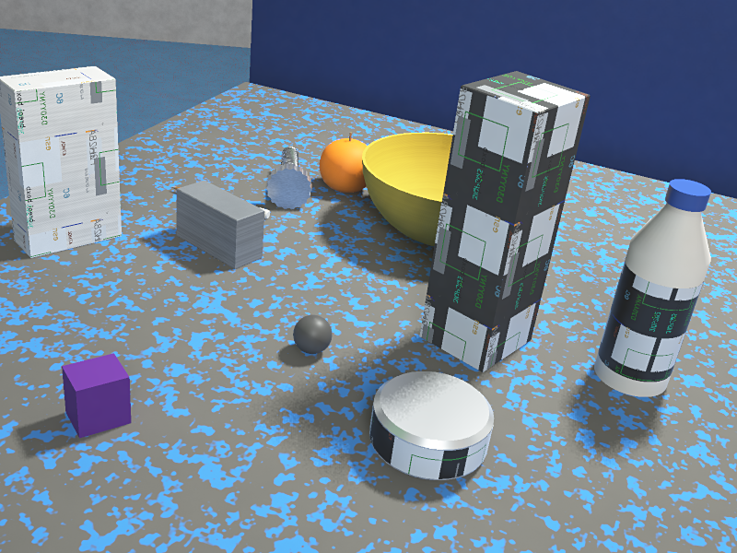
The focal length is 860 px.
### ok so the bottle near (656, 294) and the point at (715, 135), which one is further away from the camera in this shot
Of the bottle near (656, 294) and the point at (715, 135), the one farther from the camera is the point at (715, 135).

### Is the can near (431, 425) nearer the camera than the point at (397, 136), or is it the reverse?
Of the can near (431, 425) and the point at (397, 136), the one in front from the camera's view is the can near (431, 425).

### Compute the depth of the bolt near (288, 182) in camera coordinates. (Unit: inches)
The z-distance from the camera to the bolt near (288, 182) is 35.7 inches.

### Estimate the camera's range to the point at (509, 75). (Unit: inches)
The distance from the camera to the point at (509, 75) is 26.0 inches.

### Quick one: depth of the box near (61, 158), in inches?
The box near (61, 158) is at a depth of 29.6 inches.

